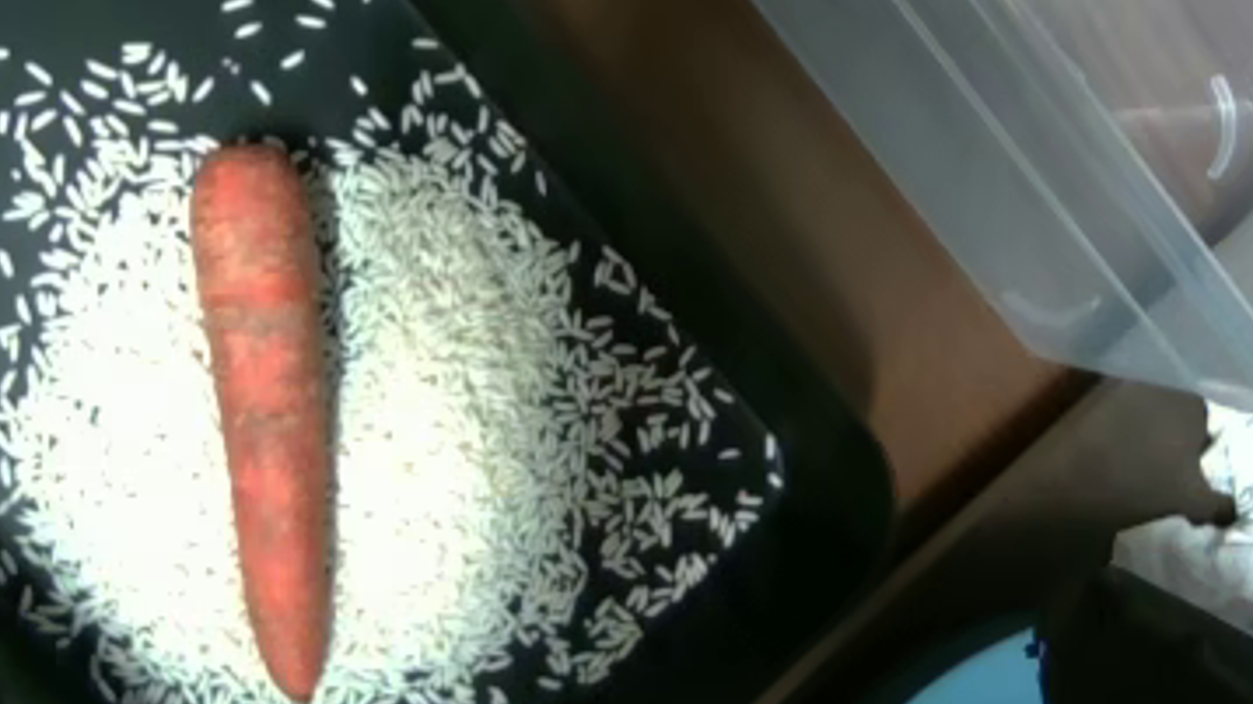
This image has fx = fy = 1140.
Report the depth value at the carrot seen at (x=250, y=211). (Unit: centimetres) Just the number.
25.3

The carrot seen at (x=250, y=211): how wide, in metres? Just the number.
0.024

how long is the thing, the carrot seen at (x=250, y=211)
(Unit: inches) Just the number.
5.1

